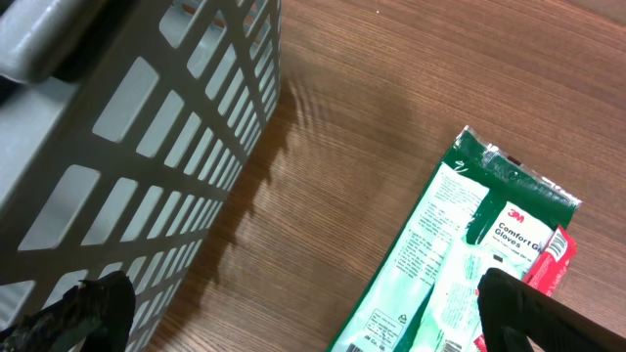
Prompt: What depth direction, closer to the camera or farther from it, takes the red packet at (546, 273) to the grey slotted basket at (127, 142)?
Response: closer

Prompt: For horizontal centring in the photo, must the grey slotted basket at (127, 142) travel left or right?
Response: right

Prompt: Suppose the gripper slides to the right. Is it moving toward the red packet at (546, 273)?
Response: Yes.

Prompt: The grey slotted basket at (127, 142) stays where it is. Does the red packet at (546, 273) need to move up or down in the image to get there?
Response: up

